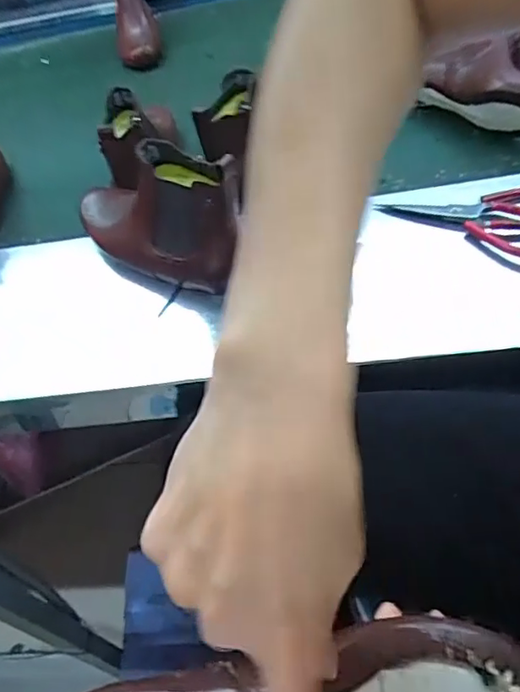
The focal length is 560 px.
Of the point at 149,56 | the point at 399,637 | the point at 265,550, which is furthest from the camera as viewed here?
the point at 149,56

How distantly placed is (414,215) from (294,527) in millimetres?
479

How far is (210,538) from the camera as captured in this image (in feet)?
0.605

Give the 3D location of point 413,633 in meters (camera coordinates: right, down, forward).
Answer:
(0.073, 0.137, 0.272)

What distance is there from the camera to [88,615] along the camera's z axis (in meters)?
1.151

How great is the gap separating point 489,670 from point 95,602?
107.8 centimetres

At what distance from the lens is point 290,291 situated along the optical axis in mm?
198

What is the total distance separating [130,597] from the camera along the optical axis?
0.924 meters

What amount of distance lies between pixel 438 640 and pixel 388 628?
23 mm

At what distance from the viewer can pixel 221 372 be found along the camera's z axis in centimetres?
19.5

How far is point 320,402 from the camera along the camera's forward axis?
186 mm

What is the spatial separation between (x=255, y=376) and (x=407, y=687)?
0.560 ft

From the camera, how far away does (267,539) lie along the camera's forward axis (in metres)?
0.179

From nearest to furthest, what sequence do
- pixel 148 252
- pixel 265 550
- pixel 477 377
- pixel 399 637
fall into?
pixel 265 550 < pixel 399 637 < pixel 477 377 < pixel 148 252

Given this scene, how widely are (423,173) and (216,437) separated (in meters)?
0.600

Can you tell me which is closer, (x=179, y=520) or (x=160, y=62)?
(x=179, y=520)

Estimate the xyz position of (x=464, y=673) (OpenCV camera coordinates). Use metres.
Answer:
(0.093, 0.149, 0.259)

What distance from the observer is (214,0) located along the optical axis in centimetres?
111.2

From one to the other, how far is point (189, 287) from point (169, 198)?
10.7cm

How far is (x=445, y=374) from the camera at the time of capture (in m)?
0.492

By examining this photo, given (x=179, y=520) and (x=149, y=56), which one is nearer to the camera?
(x=179, y=520)

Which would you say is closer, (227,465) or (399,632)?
(227,465)

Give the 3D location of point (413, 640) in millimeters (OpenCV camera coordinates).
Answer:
(73, 139, 269)
